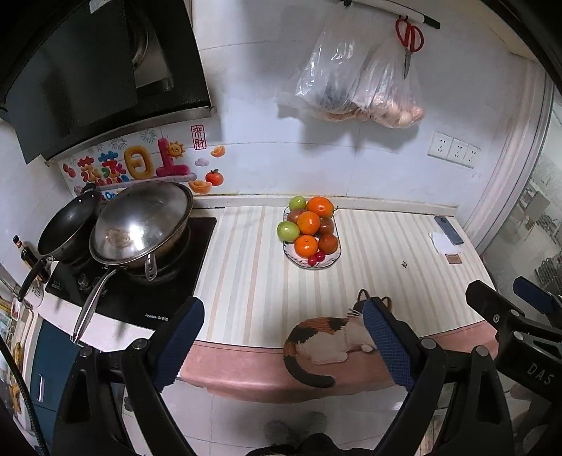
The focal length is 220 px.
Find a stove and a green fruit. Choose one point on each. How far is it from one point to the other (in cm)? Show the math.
Stove: at (129, 300), depth ≈ 46.2 cm
Green fruit: at (287, 232), depth ≈ 56.1 cm
Offset across the image ≈ 47.0 cm
Depth offset = 56.1 - 46.2 = 9.9 cm
Total distance = √(offset across the image² + depth offset²) = √(47.0² + 9.9²) = 48.0 cm
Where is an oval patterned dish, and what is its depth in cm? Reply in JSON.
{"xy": [330, 259], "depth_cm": 56.1}
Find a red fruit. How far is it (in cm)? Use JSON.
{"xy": [213, 176], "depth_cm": 66.4}
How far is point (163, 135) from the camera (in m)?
0.54
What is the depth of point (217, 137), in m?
0.56
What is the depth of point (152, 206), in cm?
45.6
